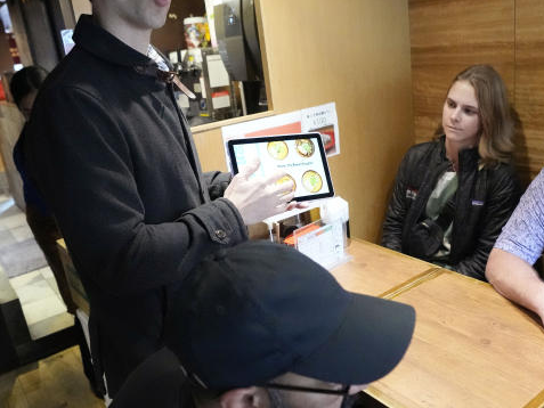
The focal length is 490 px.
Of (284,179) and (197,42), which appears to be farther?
(197,42)

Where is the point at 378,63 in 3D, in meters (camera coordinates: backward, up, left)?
(-2.46, 0.72, -0.54)

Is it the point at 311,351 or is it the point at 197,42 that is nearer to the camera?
the point at 311,351

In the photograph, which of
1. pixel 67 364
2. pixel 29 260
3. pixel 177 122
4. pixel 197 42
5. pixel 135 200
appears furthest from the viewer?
pixel 29 260

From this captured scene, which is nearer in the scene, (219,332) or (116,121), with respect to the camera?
(219,332)

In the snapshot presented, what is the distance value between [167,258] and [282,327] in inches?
16.2

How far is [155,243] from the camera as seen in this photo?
39.5 inches

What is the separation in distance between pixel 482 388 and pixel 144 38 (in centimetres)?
113

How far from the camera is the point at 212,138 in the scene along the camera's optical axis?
2030 mm

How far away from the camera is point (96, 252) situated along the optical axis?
1.01 meters

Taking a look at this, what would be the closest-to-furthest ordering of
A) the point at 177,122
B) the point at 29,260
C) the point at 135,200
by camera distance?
the point at 135,200 < the point at 177,122 < the point at 29,260

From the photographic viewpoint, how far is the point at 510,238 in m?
1.57

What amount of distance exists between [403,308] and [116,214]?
23.0 inches

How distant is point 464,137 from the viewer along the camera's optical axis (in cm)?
210

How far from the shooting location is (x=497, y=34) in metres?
2.15

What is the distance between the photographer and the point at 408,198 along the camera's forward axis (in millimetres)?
2335

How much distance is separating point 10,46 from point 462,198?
4220mm

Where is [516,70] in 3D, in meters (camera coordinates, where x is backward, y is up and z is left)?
(-2.12, 0.59, -1.08)

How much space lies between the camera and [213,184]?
150 centimetres

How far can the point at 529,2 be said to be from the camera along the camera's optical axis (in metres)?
2.01

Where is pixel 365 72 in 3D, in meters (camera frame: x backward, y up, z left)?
(-2.43, 0.66, -0.47)

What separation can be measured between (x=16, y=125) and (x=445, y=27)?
4.03 metres

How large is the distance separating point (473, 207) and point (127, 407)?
5.60 ft
